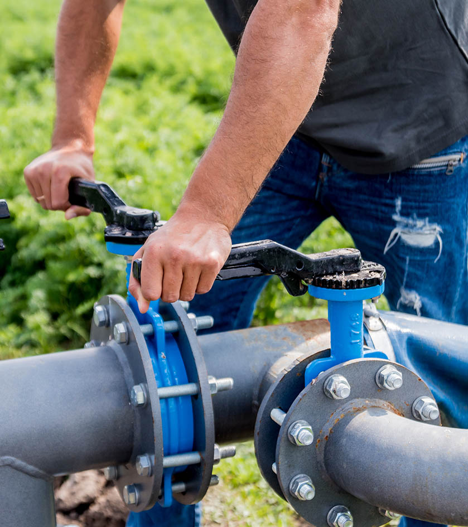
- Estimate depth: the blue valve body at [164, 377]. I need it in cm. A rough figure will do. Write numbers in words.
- One hundred thirty-six centimetres.
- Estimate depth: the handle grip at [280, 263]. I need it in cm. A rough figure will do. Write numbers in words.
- One hundred thirty centimetres.
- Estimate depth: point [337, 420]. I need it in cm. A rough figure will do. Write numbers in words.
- One hundred thirty-two centimetres.
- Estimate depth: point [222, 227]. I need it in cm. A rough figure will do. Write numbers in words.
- One hundred twenty-eight centimetres.
